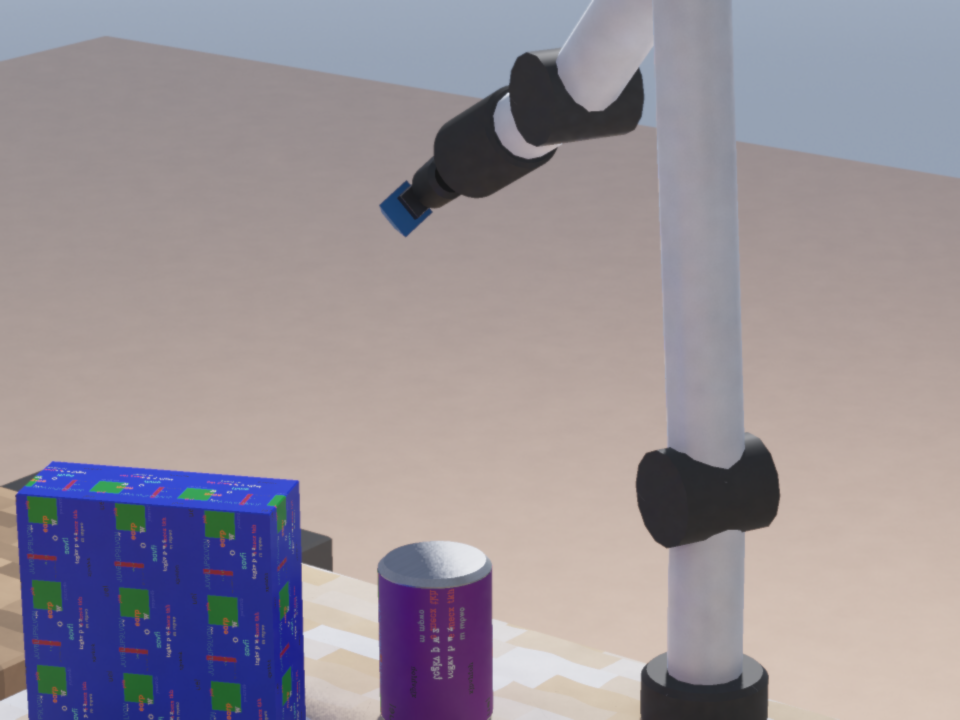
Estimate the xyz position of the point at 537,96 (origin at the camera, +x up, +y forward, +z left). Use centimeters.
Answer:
(17.5, 203.4, -3.8)

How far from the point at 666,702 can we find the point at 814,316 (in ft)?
12.198

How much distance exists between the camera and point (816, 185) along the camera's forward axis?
652.9 cm

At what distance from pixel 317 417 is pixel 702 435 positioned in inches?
126.97

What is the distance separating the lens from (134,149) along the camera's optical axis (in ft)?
22.571

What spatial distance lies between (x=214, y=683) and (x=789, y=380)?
351.8 cm

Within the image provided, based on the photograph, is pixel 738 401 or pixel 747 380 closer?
pixel 738 401

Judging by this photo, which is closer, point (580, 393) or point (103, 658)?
point (103, 658)

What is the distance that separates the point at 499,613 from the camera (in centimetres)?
430.6

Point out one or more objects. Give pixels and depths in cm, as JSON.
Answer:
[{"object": "can", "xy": [435, 632], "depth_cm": 194.9}]

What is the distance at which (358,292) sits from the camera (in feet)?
19.040

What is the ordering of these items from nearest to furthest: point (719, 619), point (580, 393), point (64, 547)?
point (64, 547)
point (719, 619)
point (580, 393)

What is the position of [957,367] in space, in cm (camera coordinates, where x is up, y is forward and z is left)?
(-1.3, 534.1, -83.2)

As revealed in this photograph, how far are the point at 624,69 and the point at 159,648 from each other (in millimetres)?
482

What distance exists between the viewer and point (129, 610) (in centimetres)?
183.3

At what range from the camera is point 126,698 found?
72.93 inches

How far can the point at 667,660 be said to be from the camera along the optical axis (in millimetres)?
1989

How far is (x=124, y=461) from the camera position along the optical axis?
193.61 inches
